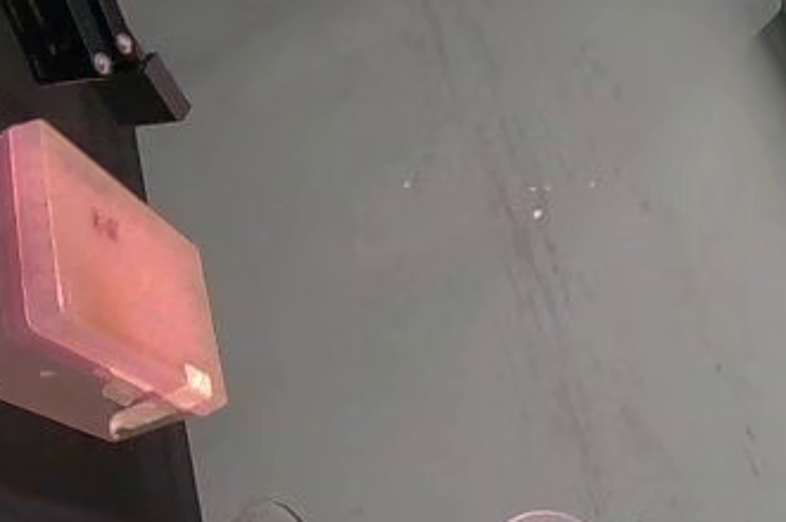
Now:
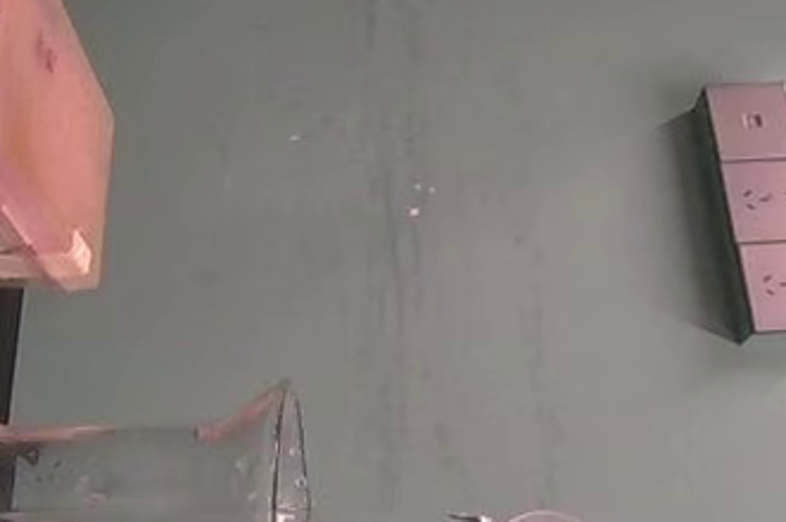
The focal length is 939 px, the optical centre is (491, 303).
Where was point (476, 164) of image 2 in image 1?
[580, 147]
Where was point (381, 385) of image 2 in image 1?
[557, 388]
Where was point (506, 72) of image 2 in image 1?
[582, 47]
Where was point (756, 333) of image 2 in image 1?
out of view
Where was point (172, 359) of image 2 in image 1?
[362, 424]
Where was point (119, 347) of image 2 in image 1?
[315, 427]
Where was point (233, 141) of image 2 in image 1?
[353, 207]
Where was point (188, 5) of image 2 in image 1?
[277, 99]
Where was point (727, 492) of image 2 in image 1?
out of view
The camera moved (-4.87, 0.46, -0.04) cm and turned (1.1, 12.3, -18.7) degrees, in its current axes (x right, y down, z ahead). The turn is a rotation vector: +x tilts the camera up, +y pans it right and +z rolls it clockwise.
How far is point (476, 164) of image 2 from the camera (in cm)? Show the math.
Match in image 1: (580, 147)
Lens distortion: small
Corrected for the turn = (580, 147) rotated by (-1.1, -12.3, 18.7) degrees = (424, 170)
Disparity in x = 424 - 476 = -52 px
Pixels from centre = 424 - 491 = -67 px
Depth = (focal length × move right - pixels from centre × move ahead) / disparity = (939 × (-4.87) - (-67) × (-0.04)) / (-52) = (-4572.93 - 2.68) / (-52) = -4575.61 / (-52) = 88.0 cm
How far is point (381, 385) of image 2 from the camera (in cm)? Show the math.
Match in image 1: (557, 388)
Lens distortion: small
Corrected for the turn = (557, 388) rotated by (-1.1, -12.3, 18.7) degrees = (324, 391)
Disparity in x = 324 - 381 = -57 px
Pixels from centre = 324 - 491 = -167 px
Depth = (focal length × move right - pixels from centre × move ahead) / disparity = (939 × (-4.87) - (-167) × (-0.04)) / (-57) = (-4572.93 - 6.68) / (-57) = -4579.61 / (-57) = 80.3 cm
